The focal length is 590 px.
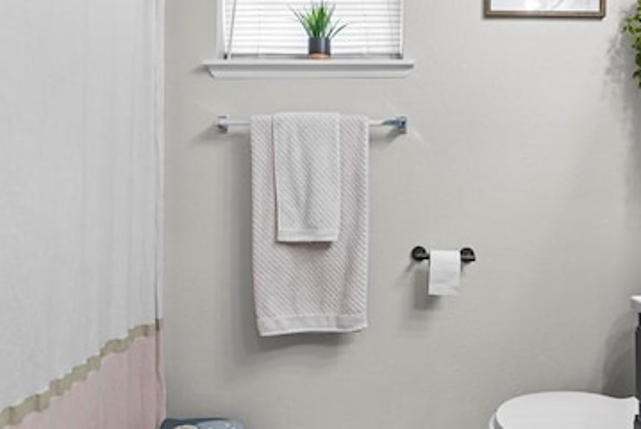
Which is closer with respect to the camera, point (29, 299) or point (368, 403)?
point (29, 299)

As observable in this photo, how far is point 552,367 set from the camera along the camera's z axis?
195 cm

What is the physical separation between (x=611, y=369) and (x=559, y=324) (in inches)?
9.2

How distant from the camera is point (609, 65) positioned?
1894 mm

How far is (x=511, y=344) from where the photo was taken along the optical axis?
1.97 m

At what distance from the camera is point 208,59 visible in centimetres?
202

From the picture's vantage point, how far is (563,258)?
1942mm

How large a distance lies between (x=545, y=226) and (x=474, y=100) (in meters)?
0.49

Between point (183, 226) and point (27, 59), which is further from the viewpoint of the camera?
point (183, 226)

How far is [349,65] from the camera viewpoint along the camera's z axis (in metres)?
1.94

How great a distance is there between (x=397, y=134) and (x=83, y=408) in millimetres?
1209

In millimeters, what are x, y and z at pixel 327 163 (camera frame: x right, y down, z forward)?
(28, -164, 1910)

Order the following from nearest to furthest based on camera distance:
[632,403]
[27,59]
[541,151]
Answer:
[27,59] < [632,403] < [541,151]

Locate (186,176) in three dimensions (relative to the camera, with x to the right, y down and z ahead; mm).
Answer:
(-444, -130, 2060)

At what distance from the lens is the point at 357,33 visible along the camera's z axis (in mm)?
2051

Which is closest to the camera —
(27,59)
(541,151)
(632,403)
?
(27,59)

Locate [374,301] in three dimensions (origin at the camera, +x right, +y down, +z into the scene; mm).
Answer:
(187, 294, 2007)

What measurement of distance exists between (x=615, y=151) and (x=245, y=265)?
1309mm

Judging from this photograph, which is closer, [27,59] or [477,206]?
[27,59]

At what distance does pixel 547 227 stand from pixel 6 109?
5.16 ft

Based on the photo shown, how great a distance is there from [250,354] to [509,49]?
1351 millimetres

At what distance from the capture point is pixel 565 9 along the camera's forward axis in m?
1.90

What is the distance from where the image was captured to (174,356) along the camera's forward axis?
2.08m
